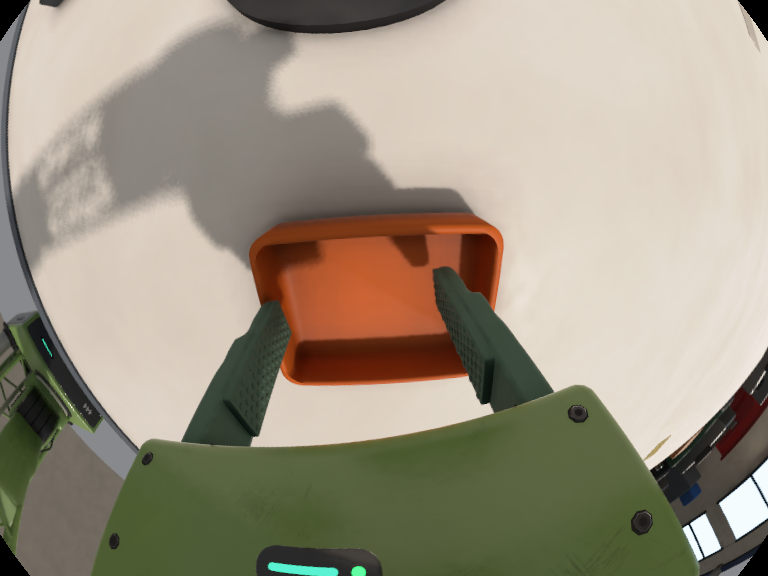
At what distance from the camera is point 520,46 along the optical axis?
10.6 cm

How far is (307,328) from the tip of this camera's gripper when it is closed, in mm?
57

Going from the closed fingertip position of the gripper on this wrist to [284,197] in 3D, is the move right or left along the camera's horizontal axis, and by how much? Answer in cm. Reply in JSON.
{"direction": "left", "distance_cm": 4.4}

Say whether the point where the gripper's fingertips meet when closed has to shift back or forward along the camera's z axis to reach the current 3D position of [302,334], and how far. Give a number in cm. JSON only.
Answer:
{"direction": "forward", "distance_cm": 3.8}

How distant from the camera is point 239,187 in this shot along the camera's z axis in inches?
5.59

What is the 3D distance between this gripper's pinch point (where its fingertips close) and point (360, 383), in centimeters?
5.8

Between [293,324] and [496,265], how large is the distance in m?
0.132

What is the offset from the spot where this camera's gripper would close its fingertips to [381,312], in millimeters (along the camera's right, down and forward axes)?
(12, 10, 32)

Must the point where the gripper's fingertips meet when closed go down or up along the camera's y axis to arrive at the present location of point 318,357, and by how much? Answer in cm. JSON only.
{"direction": "down", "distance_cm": 4.3}

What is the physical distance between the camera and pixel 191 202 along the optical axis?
0.468 ft

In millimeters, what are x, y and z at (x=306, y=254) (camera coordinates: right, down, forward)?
(-46, -20, 158)

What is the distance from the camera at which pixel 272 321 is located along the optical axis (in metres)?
0.123

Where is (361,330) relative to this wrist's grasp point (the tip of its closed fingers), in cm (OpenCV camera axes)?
(-0.1, 2.3, 3.8)

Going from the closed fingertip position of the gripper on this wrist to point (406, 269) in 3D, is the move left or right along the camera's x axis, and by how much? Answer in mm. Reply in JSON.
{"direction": "right", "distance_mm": 28}

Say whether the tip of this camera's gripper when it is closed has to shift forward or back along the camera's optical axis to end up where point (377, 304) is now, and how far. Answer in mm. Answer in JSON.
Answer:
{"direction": "forward", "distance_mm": 30}

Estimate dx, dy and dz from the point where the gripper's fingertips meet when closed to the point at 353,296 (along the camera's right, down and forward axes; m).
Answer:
(-0.005, -0.001, 0.026)

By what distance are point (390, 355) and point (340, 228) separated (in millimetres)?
100

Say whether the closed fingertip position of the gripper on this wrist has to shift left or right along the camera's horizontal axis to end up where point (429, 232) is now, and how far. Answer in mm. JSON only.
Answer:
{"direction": "right", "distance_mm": 35}

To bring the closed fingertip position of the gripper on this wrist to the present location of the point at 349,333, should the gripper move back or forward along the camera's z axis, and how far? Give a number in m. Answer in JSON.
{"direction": "forward", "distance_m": 0.039}

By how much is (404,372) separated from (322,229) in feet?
0.336
